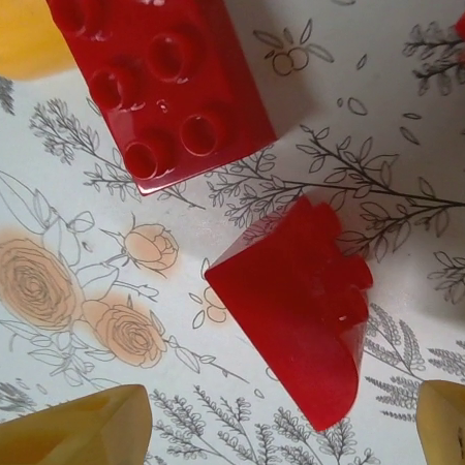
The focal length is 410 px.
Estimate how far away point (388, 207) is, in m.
0.10
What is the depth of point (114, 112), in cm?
8.8
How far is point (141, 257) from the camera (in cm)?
13.0
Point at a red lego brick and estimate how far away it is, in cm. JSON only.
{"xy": [162, 62], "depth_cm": 8.1}
